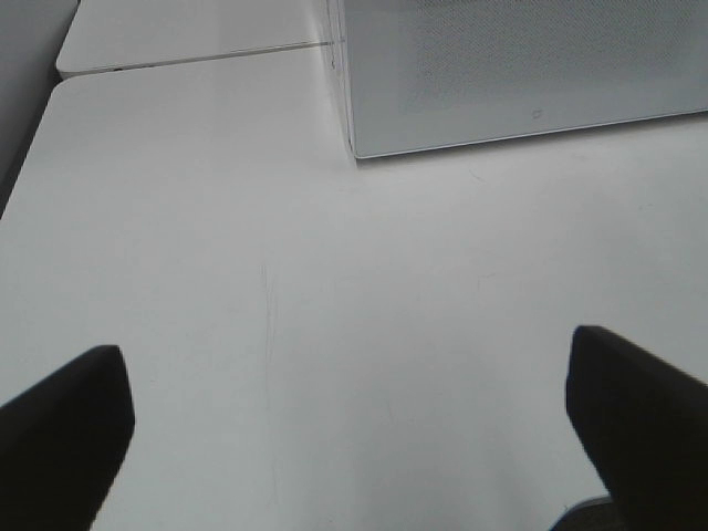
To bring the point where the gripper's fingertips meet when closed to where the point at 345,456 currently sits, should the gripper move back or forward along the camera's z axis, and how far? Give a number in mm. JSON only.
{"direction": "forward", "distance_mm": 242}

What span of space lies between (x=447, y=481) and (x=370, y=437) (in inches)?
2.23

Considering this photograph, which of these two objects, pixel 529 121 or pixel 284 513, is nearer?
pixel 284 513

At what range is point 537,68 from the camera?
0.482 m

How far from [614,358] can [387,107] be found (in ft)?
1.354

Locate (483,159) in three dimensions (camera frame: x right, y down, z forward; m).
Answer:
(0.131, -0.081, 0.543)

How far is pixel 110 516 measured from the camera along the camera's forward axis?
35.0 cm

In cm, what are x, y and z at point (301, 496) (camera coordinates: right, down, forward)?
(-3.2, 16.2, 34.9)

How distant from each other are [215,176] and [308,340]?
0.223m

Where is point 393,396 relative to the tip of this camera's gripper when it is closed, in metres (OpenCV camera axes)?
(0.029, 0.078, 0.267)

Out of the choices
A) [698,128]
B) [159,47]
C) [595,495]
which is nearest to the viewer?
[595,495]

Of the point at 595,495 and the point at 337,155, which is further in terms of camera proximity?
the point at 337,155

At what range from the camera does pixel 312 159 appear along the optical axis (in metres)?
0.563

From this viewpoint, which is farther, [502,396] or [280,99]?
[280,99]

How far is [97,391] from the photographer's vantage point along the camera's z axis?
0.348 ft

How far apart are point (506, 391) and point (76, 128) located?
54.2 centimetres

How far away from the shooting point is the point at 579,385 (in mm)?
117

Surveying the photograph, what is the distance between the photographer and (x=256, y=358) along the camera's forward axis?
1.367ft

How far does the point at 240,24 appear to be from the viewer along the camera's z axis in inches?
30.09

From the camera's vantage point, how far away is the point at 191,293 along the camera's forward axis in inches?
18.19

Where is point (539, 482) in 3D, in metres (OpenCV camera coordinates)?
(0.117, 0.151, 0.344)

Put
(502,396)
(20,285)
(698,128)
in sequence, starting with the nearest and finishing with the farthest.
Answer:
(502,396) → (20,285) → (698,128)

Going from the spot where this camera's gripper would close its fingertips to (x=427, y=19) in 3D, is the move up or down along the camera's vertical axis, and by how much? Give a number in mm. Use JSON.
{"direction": "up", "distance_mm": 205}

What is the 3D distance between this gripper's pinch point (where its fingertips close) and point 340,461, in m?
0.266

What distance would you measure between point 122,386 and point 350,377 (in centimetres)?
29.5

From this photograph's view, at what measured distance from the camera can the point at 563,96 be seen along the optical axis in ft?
1.675

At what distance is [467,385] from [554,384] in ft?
0.198
